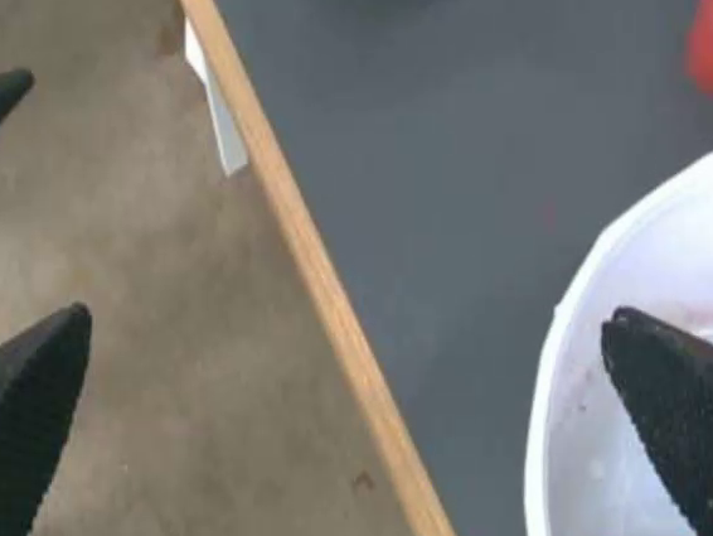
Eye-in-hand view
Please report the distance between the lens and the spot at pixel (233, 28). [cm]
approximately 42.6 cm
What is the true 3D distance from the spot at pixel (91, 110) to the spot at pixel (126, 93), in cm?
approximately 8.5 cm
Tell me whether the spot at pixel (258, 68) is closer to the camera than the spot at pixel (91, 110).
yes
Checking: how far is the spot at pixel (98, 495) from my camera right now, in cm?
approximately 107.7 cm
